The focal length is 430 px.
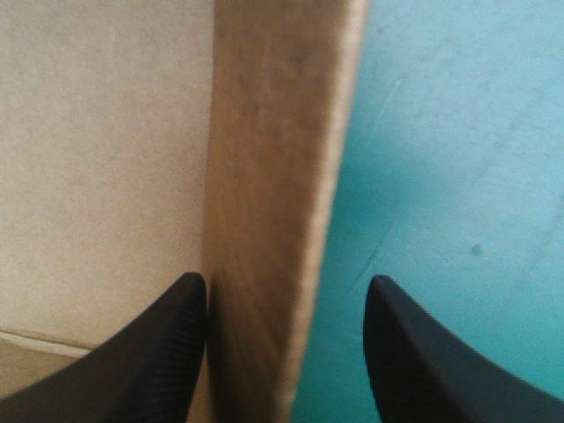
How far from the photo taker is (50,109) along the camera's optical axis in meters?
0.161

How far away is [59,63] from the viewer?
0.156 meters

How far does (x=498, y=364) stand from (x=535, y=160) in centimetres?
8.2

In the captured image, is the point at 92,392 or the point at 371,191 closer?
the point at 92,392

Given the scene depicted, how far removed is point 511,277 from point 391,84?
8.4 centimetres

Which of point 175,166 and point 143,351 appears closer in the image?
point 143,351

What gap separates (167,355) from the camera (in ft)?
0.285

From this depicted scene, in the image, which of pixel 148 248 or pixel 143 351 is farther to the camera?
pixel 148 248

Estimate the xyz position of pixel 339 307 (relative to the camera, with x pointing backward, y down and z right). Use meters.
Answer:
(-0.173, 0.046, 0.023)

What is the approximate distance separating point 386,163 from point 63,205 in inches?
4.88

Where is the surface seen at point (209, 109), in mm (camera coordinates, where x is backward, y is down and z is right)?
(-155, -29, -25)

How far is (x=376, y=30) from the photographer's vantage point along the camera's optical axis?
14.5 centimetres

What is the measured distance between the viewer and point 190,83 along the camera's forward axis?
15.3cm

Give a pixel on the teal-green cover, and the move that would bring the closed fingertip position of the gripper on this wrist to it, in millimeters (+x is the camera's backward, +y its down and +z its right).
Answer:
(458, 176), offset (-32, -37, 61)

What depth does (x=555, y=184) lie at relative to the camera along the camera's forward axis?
0.152 meters

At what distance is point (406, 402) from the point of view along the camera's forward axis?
0.088 meters

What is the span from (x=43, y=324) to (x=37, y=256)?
0.102 feet

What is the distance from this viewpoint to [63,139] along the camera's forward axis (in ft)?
0.537
